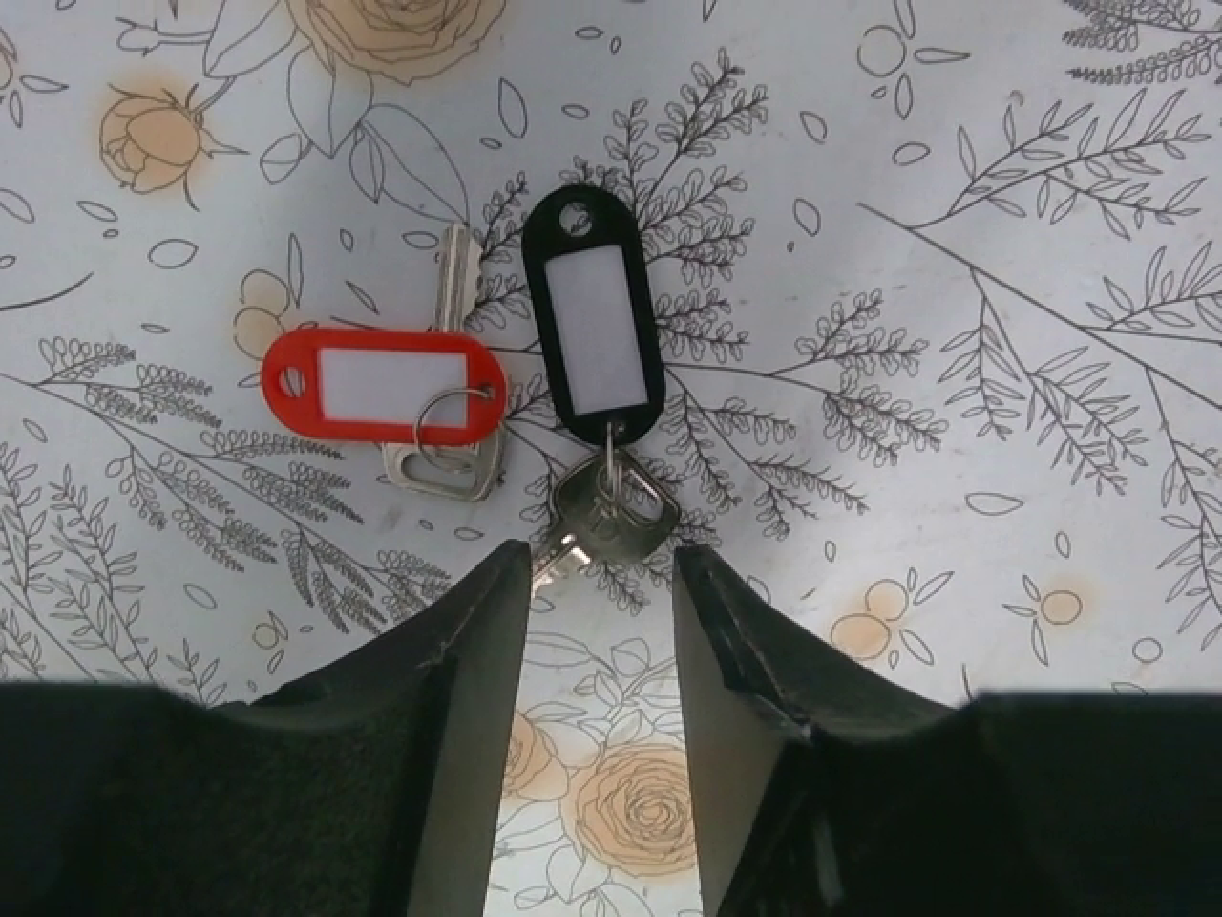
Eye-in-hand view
How much length does the red tag have? Report lengths in centimetres. Round it. Just the number.
=> 5
Please check if the red tag's width goes beyond 0.9 centimetres. Answer yes or no.
=> yes
What depth would a depth sensor at the camera report for the red tag? Report lengths in centimetres. Round it. Just the number.
=> 14
